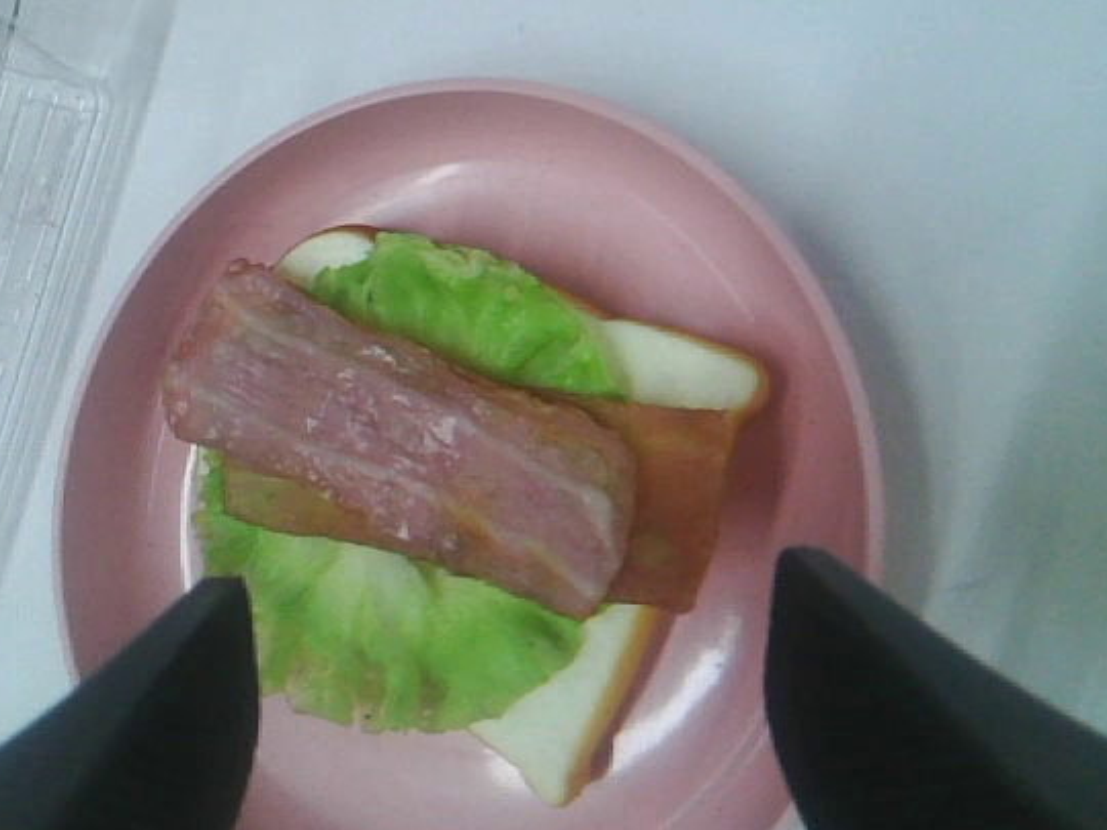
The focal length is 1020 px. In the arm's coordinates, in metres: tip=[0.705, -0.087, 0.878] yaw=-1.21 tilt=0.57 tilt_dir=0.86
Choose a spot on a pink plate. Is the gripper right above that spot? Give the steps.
Pink plate: pixel (544, 177)
Where the gripper would land: (618, 579)
Error right in the picture: about -0.021 m
Error up in the picture: about 0.097 m
Picture right, in the arm's axes = (cos(yaw), sin(yaw)) = (cos(-1.21), sin(-1.21)) = (0.353, -0.936)
Picture up, in the arm's axes = (-sin(yaw), cos(yaw)) = (0.936, 0.353)
Move = error right * picture right + error up * picture up = -0.021 * (0.353, -0.936) + 0.097 * (0.936, 0.353) = (0.083, 0.054) m
Goal = tip + move = (0.705, -0.087) + (0.083, 0.054) = (0.788, -0.033) m
Length of the move = sqrt(0.083^2 + 0.054^2) = 0.099 m
Lined up (within 0.02 m)? 0.099 >= 0.02, so no
